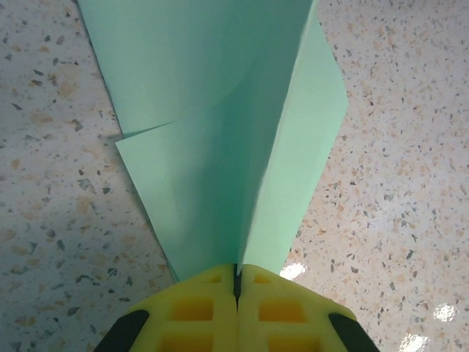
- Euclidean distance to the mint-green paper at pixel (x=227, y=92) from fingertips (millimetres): 67
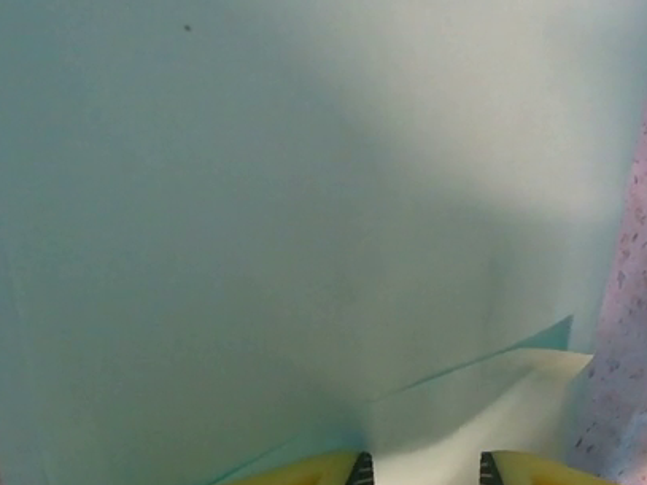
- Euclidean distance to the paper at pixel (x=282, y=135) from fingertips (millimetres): 56
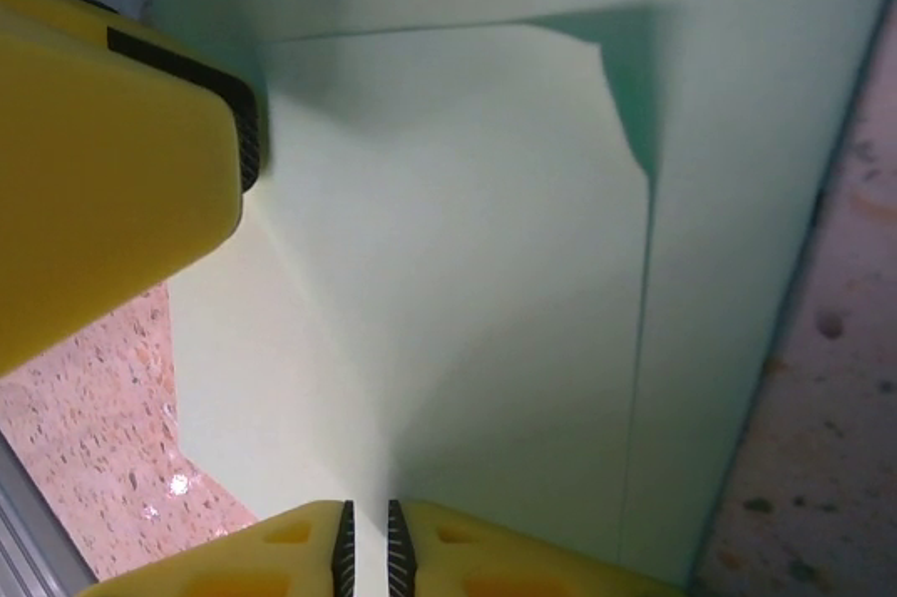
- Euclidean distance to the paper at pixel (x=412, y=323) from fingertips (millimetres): 32
